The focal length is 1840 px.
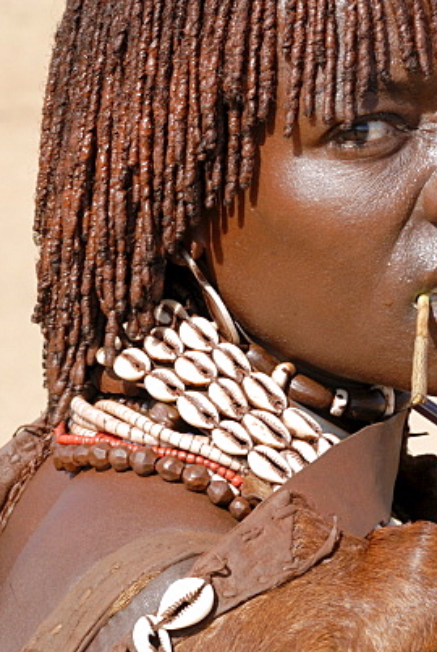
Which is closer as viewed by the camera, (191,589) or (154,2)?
(191,589)

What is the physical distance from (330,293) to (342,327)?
34 mm

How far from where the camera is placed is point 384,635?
1314 mm

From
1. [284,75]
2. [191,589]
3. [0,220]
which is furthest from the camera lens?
[0,220]

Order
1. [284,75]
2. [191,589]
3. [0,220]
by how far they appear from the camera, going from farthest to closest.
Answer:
[0,220], [284,75], [191,589]

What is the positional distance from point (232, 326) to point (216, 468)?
18 centimetres

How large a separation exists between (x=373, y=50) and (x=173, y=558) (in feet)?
1.58

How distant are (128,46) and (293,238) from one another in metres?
0.23

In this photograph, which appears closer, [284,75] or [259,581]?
[259,581]

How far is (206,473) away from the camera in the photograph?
1.59m

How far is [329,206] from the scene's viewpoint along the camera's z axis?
164cm

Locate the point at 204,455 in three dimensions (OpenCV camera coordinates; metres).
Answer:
(-0.01, 0.11, 1.62)

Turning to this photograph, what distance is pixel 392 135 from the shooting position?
1640mm

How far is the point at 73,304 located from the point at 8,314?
6.20 metres

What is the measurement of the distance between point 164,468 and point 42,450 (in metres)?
0.33

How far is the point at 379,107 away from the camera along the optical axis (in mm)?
1625

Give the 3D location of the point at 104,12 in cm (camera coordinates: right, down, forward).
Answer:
(-11, -29, 171)

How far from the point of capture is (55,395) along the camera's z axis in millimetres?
1822

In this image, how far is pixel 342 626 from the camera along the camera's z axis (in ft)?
4.33

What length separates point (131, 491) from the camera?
160 cm

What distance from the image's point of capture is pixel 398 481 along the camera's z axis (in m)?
1.99

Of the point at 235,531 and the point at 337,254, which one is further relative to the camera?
the point at 337,254

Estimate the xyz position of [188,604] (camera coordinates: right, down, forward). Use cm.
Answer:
(-2, 20, 134)
